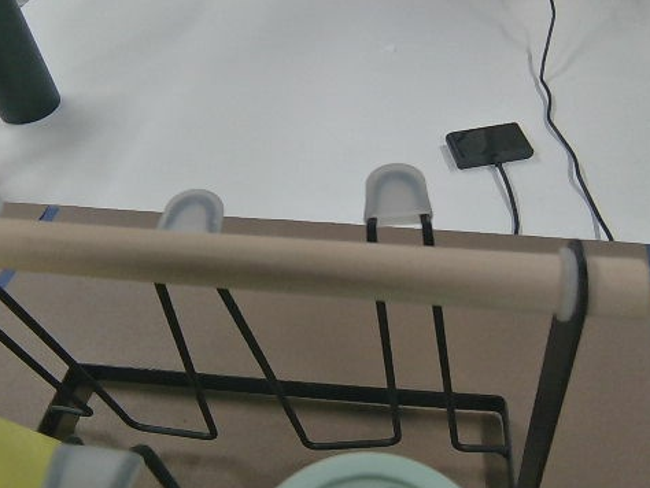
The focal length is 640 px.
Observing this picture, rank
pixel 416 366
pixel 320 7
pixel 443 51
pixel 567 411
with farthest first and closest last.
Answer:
pixel 320 7, pixel 443 51, pixel 416 366, pixel 567 411

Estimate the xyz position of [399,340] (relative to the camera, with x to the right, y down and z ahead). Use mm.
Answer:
(41, 53, 350)

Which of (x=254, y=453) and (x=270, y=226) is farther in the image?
(x=270, y=226)

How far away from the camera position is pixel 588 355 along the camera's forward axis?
0.331m

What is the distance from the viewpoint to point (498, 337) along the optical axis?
344 millimetres

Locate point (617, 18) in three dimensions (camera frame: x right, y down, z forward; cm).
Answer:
(36.2, -27.9, 77.8)

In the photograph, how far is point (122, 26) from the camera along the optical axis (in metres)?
0.891

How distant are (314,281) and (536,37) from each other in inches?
27.89

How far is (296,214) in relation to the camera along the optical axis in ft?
1.926

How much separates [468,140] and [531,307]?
0.494m

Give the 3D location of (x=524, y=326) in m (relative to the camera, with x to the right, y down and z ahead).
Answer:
(0.109, 0.046, 0.347)

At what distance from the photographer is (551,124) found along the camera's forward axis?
2.108ft

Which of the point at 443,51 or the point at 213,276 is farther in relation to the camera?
the point at 443,51

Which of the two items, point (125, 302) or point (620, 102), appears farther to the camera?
point (620, 102)

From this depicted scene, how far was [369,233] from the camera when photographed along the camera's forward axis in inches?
7.66

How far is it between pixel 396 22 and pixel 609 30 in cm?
26.0

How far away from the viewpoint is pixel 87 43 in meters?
0.866

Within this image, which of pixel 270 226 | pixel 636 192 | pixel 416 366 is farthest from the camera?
pixel 636 192

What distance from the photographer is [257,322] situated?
1.215ft

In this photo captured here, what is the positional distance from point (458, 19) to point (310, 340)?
600 mm

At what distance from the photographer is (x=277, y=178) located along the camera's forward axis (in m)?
0.624

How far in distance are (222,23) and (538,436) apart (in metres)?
0.786

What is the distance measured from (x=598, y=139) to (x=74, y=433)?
532 mm
